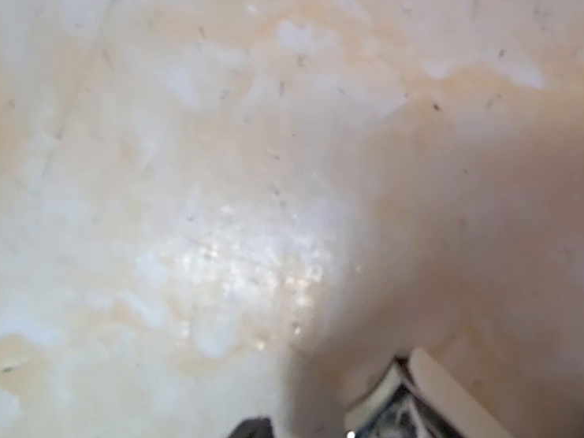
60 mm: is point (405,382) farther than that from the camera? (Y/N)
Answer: Y.
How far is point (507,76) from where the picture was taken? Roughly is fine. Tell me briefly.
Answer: 84 mm.
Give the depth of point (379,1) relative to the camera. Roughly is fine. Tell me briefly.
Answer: Roughly 89 mm from the viewpoint.
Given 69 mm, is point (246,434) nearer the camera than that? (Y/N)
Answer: N.
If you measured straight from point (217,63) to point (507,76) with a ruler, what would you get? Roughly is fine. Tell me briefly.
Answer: Somewhere around 53 mm.
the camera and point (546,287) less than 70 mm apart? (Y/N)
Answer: N.
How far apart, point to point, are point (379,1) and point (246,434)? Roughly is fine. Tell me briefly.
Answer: I'd say 76 mm.
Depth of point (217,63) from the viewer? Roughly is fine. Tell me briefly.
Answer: Approximately 102 mm.
